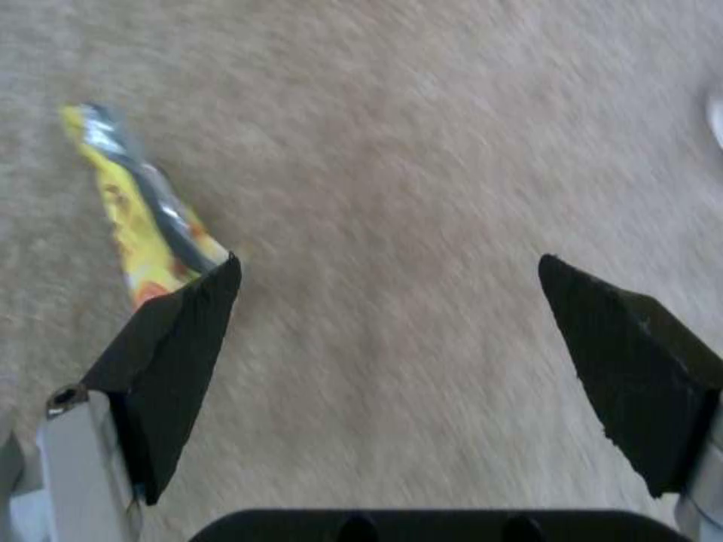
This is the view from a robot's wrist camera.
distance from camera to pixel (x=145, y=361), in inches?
about 2.9 in

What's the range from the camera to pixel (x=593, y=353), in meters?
about 0.097 m

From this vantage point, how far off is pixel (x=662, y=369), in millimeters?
about 76 mm

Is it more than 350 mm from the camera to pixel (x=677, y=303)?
no

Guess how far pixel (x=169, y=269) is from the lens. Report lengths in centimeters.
about 16.4 cm

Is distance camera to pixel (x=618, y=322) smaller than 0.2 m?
yes

